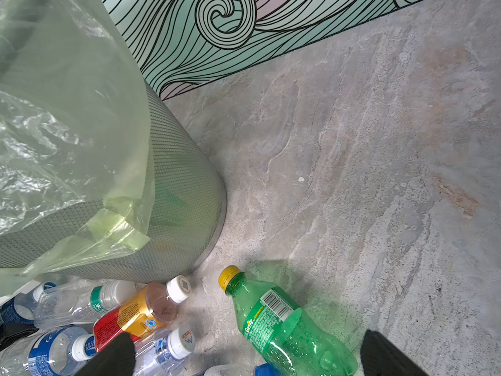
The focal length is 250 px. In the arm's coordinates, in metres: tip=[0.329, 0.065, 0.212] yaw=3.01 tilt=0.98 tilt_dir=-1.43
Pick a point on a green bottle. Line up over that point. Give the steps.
Green bottle: pixel (291, 342)
Going straight down, the gripper lands at: (309, 342)
Error right in the picture ≈ -0.015 m
Error up in the picture ≈ 0.001 m
Picture right, in the arm's axes = (cos(yaw), sin(yaw)) = (cos(3.01), sin(3.01)) = (-0.991, 0.131)
Picture up, in the arm's axes = (-sin(yaw), cos(yaw)) = (-0.131, -0.991)
Move = error right * picture right + error up * picture up = -0.015 * (-0.991, 0.131) + 0.001 * (-0.131, -0.991) = (0.015, -0.003) m
Target = tip + move = (0.329, 0.065) + (0.015, -0.003) = (0.344, 0.062) m
Distance to move = sqrt(0.015^2 + (-0.003)^2) = 0.015 m
Lined up already (within 0.02 m)? 0.015 < 0.02, so yes
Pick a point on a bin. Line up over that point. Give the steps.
Bin: pixel (182, 187)
Going straight down, the gripper lands at: (309, 342)
Error right in the picture ≈ -0.115 m
Error up in the picture ≈ 0.147 m
Picture right, in the arm's axes = (cos(yaw), sin(yaw)) = (cos(3.01), sin(3.01)) = (-0.991, 0.131)
Picture up, in the arm's axes = (-sin(yaw), cos(yaw)) = (-0.131, -0.991)
Move = error right * picture right + error up * picture up = -0.115 * (-0.991, 0.131) + 0.147 * (-0.131, -0.991) = (0.095, -0.161) m
Target = tip + move = (0.329, 0.065) + (0.095, -0.161) = (0.424, -0.096) m
Distance to move = sqrt(0.095^2 + (-0.161)^2) = 0.187 m
Lined up already (within 0.02 m)? 0.187 >= 0.02, so no
